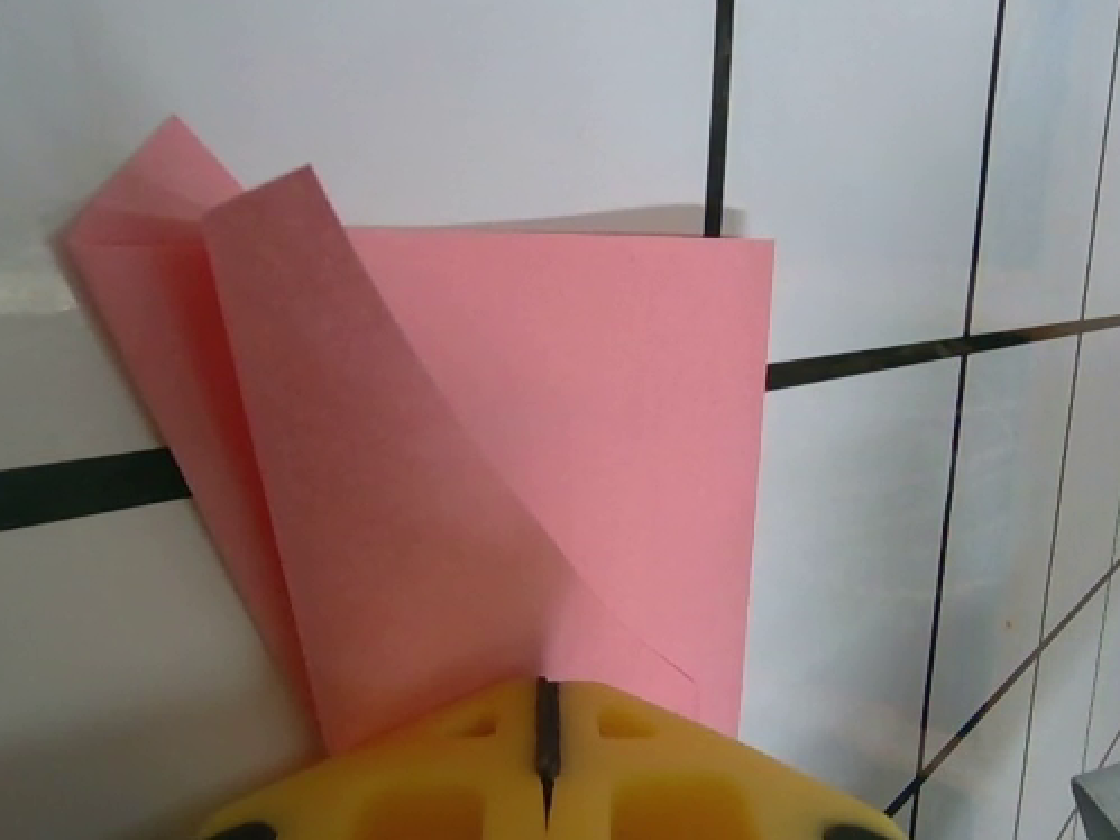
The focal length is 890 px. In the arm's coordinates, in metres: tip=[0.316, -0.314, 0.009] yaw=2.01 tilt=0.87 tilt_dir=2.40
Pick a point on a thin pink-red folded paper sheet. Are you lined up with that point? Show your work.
Thin pink-red folded paper sheet: at (562, 443)
Where the gripper would land if it went straight down: (520, 710)
Offset right in the picture ~ 0.004 m
Offset up in the picture ~ 0.029 m
Picture right, in the arm's axes = (cos(yaw), sin(yaw)) = (cos(2.01), sin(2.01)) = (-0.425, 0.905)
Picture up, in the arm's axes = (-sin(yaw), cos(yaw)) = (-0.905, -0.425)
Move = offset right * picture right + offset up * picture up = 0.004 * (-0.425, 0.905) + 0.029 * (-0.905, -0.425) = (-0.028, -0.009) m
Goal = tip + move = (0.316, -0.314) + (-0.028, -0.009) = (0.288, -0.323) m
Length of the move = sqrt((-0.028)**2 + (-0.009)**2) = 0.029 m
Lined up (within 0.02 m)? 0.029 >= 0.02, so no
